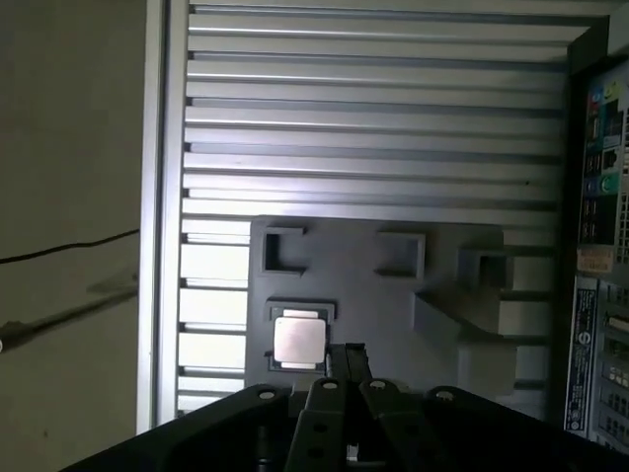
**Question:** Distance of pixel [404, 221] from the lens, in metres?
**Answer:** About 0.336 metres from the camera.

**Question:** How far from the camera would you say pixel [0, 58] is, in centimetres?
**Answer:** Estimated at 116.4 centimetres.

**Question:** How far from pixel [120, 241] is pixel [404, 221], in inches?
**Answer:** roughly 42.0 inches

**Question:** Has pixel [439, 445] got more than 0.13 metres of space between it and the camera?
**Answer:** no

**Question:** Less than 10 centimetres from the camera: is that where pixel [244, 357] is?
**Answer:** no

